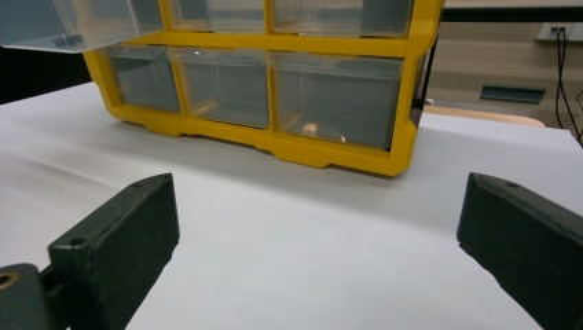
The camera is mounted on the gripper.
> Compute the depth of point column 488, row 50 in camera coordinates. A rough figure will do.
46 inches
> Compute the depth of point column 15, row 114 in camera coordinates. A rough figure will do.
18 inches
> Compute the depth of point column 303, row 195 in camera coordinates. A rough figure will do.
10 inches
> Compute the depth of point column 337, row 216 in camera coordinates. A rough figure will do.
9 inches
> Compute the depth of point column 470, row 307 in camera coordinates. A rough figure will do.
6 inches
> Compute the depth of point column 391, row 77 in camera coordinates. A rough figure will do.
9 inches
